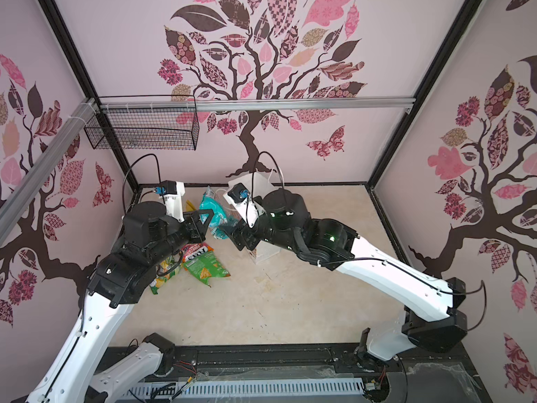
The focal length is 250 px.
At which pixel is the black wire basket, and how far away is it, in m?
(164, 123), 1.092 m
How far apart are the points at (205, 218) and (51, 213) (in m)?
0.496
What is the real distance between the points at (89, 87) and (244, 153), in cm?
63.3
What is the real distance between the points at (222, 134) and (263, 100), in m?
0.222
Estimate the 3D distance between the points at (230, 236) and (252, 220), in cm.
5.7
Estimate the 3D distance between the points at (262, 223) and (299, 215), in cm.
11.0
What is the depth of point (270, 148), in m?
1.148
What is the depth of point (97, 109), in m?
0.919
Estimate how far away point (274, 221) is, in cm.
44.6
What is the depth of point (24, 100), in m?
0.646
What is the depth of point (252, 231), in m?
0.537
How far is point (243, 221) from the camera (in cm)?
53.1
